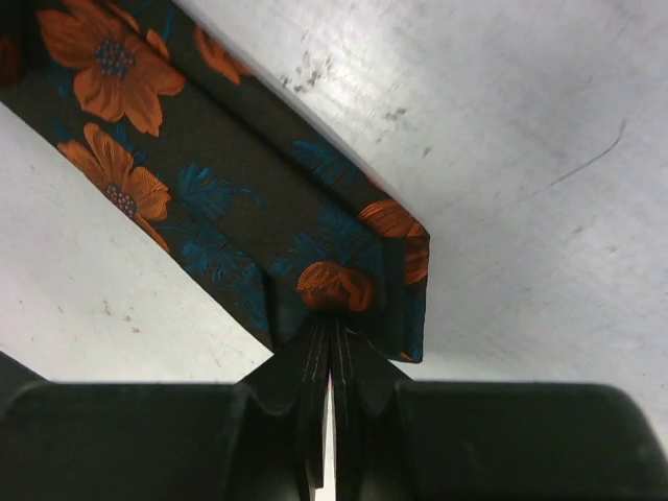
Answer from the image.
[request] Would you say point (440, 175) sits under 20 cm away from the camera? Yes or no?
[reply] yes
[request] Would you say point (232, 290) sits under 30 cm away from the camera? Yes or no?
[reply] yes
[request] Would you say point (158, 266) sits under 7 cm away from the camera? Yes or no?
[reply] no
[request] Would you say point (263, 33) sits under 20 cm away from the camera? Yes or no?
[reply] yes
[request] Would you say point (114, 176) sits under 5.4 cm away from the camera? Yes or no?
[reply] no
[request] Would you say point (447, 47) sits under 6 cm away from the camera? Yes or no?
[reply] no
